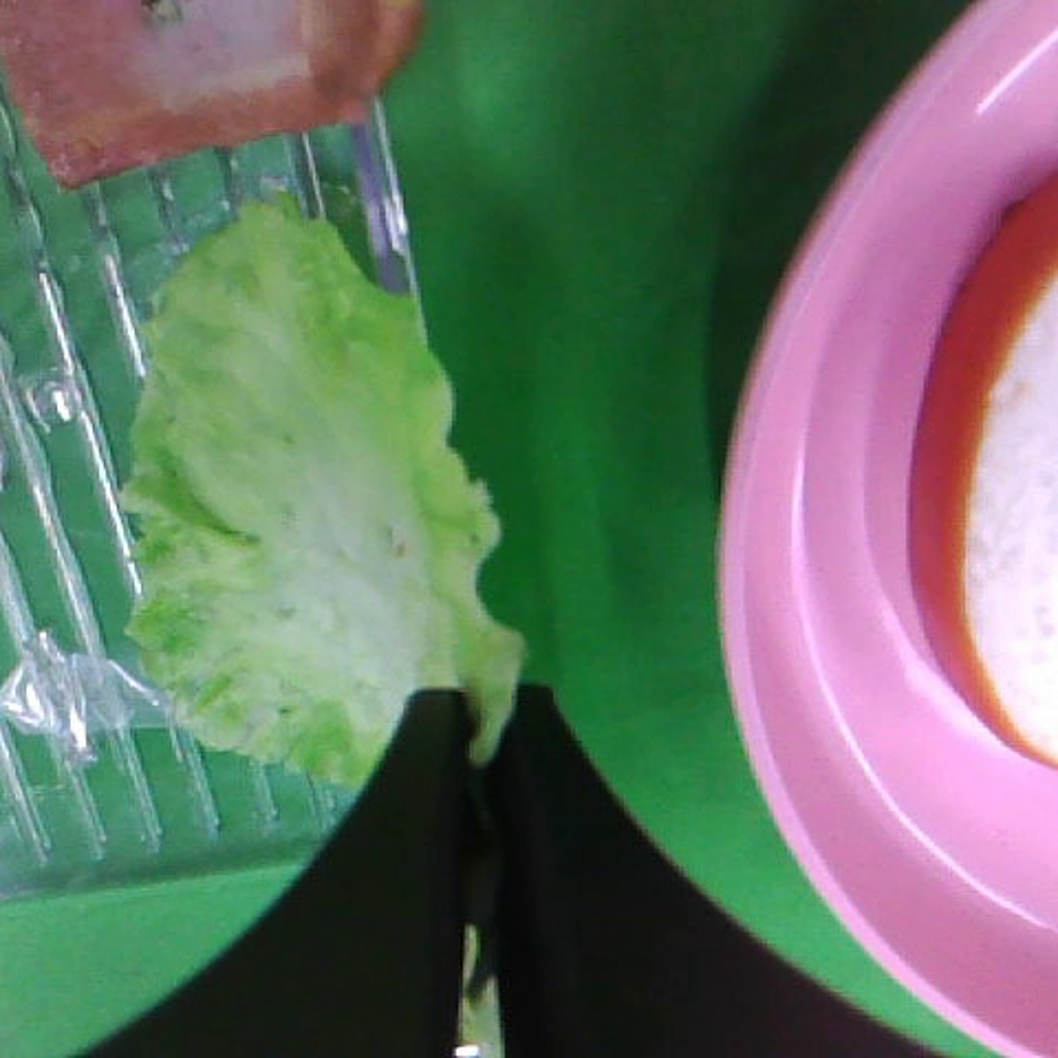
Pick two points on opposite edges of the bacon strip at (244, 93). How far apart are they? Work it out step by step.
Actual span ~ 5.3 cm
Edge pixels: (12, 93), (375, 93)
Apparent span = 375 - 12 = 363 px
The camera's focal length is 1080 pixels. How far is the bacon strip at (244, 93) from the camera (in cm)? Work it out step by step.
Depth = focal length * actual span / apparent span = 1080 * 5.3 / 363 = 15.8 cm
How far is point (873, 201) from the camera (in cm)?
14.1
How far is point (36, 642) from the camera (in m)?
0.191
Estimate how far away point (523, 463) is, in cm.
18.0
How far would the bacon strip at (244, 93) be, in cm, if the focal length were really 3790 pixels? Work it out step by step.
Depth = focal length * actual span / apparent span = 3790 * 5.3 / 363 = 55.3 cm
